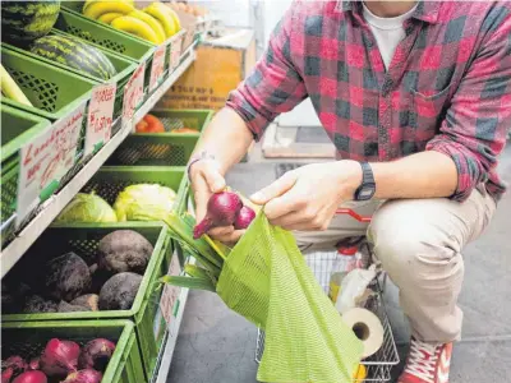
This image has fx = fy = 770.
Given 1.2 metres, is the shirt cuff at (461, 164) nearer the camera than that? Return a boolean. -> False
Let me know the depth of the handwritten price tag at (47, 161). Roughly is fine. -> 1.6 metres or so.
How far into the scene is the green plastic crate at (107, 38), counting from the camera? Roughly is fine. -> Depth: 2.3 metres.
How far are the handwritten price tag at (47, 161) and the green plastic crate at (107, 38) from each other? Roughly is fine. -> Straight line: 0.8 metres.
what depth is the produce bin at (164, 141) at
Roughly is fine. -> Depth: 2.7 metres.
